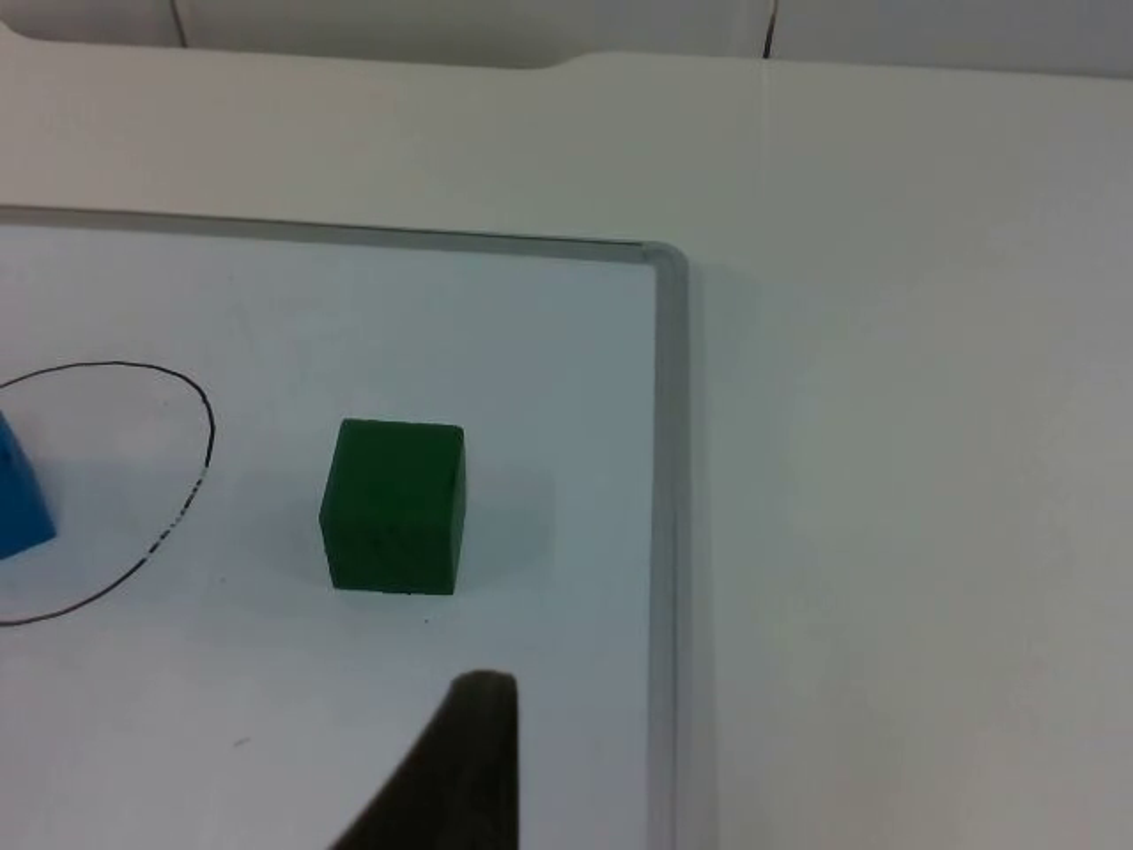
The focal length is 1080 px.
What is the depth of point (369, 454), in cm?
41.2
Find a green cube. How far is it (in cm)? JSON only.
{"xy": [393, 505], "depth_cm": 39.8}
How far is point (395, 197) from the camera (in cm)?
60.9
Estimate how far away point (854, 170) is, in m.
0.635
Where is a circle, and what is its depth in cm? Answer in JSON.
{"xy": [206, 434], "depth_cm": 48.8}
